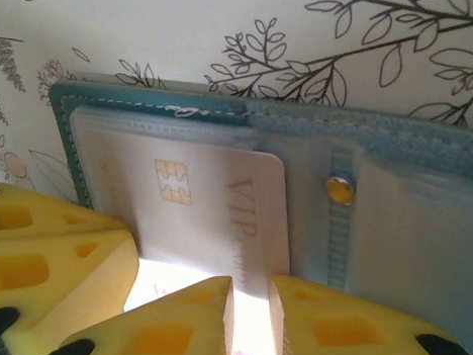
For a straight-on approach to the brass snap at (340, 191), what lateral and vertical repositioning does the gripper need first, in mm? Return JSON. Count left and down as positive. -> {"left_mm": -16, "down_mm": -32}
